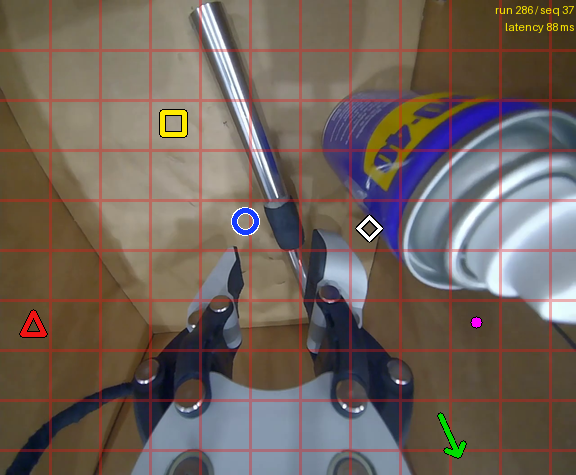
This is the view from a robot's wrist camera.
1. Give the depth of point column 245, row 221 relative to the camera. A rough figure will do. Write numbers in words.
Six inches
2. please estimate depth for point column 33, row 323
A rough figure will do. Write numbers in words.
Five inches
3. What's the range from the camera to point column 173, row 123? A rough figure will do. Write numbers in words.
Four inches
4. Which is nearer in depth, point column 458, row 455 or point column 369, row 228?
Point column 458, row 455
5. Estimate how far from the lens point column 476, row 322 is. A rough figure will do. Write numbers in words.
Four inches
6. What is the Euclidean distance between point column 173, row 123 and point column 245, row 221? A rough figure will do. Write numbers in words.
Three inches
